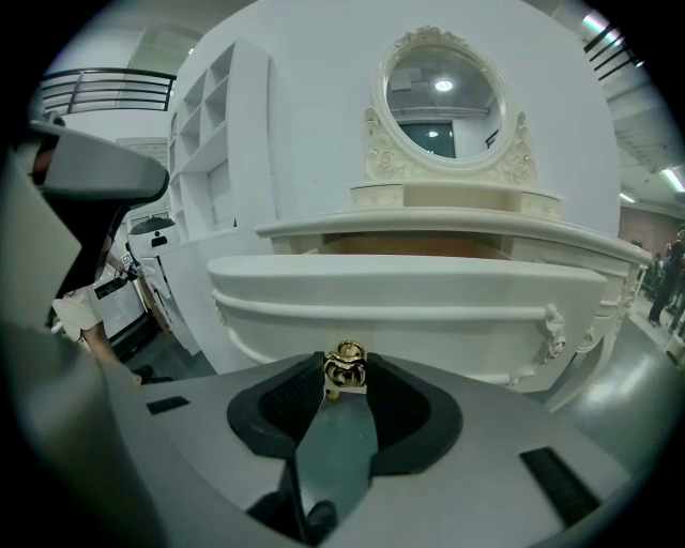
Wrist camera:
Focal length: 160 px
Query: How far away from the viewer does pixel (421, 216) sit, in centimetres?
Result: Its depth is about 19.9 cm.
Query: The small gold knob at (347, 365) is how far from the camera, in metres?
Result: It's roughly 0.080 m from the lens.
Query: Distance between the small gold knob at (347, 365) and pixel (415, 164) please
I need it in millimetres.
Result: Straight line: 649 mm.
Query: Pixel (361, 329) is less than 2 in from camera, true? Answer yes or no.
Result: no
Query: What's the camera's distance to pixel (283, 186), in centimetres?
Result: 72.8 cm.
